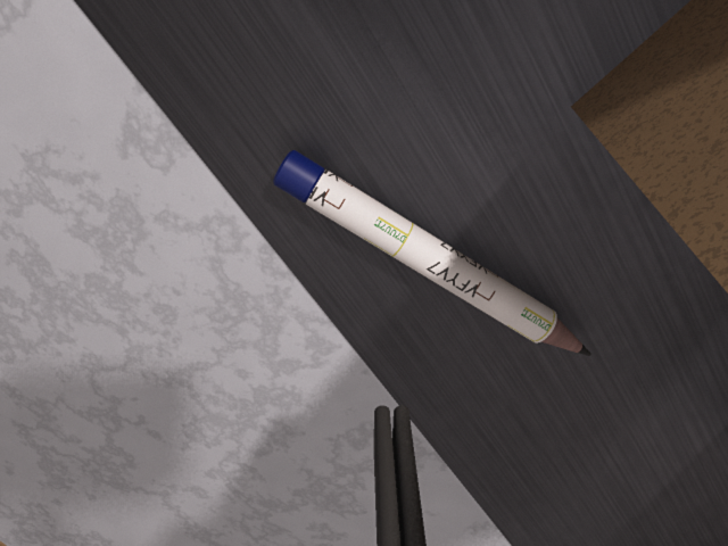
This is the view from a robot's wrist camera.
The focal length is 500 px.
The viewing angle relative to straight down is 32 deg.
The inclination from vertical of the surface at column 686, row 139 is 0 deg.
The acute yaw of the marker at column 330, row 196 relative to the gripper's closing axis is 30 deg.
